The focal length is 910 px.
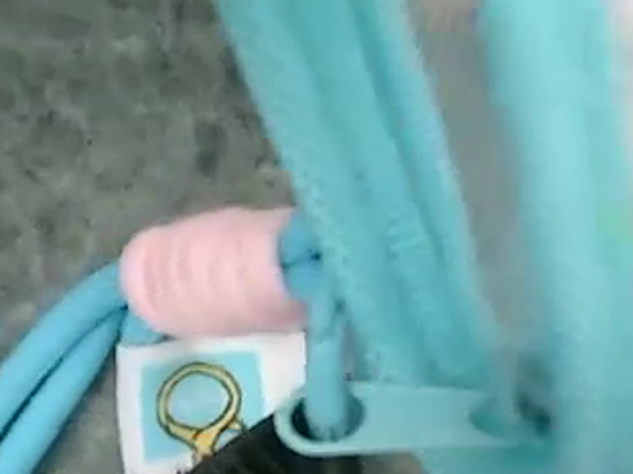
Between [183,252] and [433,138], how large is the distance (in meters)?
0.046

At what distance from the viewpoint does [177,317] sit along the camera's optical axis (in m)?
0.133

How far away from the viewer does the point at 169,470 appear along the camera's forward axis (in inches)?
5.75

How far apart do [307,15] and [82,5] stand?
5.1 centimetres

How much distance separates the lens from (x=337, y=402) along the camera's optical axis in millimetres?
110

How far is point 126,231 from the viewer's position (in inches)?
5.59

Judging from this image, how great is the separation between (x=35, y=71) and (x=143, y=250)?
0.030 meters

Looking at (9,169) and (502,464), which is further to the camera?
(9,169)

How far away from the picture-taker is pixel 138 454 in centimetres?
14.5

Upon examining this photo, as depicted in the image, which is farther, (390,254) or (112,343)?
(112,343)

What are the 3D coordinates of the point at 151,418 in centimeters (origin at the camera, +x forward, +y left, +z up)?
(14.4, 2.5, -2.8)

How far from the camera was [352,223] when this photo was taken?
0.343ft

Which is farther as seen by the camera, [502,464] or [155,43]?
[155,43]

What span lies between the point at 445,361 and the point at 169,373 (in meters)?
0.052

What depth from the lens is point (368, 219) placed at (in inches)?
4.08

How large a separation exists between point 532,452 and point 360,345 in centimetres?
2.6

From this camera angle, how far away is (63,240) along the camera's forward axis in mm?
140

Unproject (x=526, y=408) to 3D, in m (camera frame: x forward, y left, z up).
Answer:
(0.108, -0.025, -0.021)

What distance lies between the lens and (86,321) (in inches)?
5.47

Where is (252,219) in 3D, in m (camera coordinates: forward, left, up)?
(0.131, 0.009, 0.002)

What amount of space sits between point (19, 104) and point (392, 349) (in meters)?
0.066
